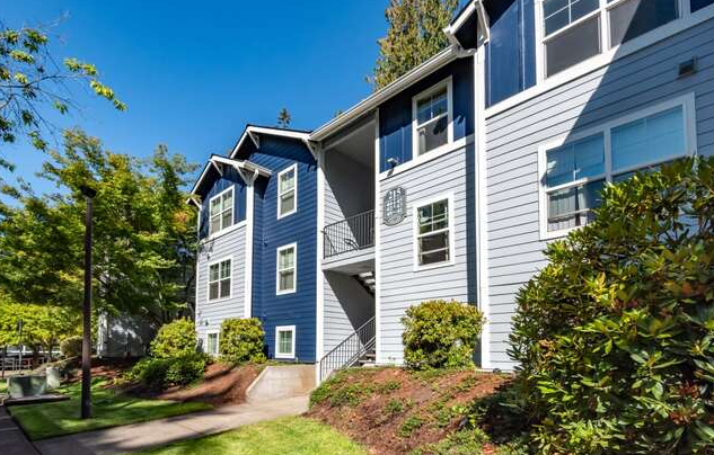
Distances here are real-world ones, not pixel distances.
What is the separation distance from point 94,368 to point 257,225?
11.5m

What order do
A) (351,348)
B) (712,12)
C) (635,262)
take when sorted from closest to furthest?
(635,262) < (712,12) < (351,348)

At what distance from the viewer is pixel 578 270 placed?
4109 millimetres

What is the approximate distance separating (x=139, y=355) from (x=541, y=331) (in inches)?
978

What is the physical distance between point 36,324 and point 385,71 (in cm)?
2279

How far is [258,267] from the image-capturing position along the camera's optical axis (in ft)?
55.9

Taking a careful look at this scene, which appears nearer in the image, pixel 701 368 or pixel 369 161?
pixel 701 368

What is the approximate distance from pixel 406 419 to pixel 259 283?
34.8 ft

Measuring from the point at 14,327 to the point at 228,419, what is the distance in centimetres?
1942

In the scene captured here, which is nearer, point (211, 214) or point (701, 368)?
point (701, 368)

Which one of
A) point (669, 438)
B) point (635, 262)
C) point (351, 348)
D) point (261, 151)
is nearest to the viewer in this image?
point (669, 438)

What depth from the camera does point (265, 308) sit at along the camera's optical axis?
16.5 meters

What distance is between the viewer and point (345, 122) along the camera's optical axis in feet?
45.4

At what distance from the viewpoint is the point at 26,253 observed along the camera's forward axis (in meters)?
18.2

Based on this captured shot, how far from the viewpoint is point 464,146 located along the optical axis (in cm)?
1032

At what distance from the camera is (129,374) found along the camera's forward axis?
1686 centimetres

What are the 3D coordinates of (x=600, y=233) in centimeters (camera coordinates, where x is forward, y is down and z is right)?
(403, 5, 203)

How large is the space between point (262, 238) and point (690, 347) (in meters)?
15.1

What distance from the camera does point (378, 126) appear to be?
12.7 meters

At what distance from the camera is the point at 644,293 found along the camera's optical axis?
354 cm

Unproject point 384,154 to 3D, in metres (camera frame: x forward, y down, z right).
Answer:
(12.52, -1.89, 0.70)

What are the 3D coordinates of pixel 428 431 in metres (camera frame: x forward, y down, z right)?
(6.57, 2.78, 0.97)

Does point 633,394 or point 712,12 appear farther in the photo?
point 712,12
